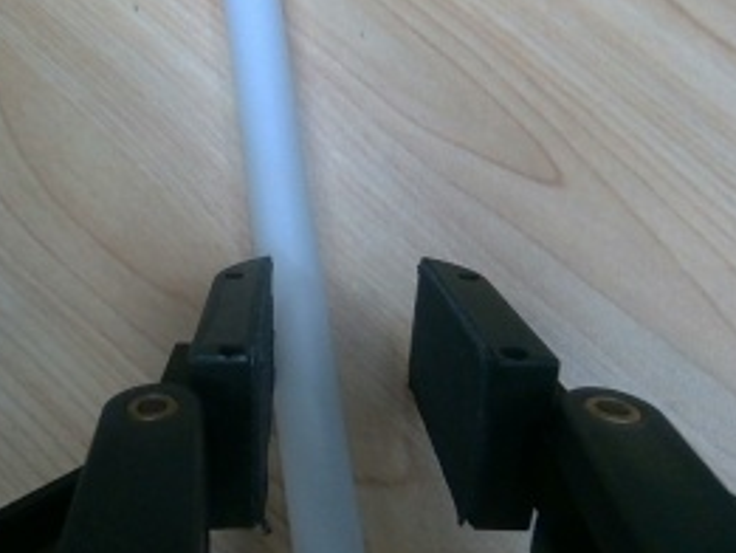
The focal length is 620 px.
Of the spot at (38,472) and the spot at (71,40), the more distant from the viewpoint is the spot at (71,40).
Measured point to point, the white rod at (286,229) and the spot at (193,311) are 24 mm apart.
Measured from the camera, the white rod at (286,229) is 117 mm away.
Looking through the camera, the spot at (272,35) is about 126 mm away.
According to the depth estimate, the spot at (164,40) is 131 mm from the camera.
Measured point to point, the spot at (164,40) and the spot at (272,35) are 25 mm apart.
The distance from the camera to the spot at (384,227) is 125 mm.
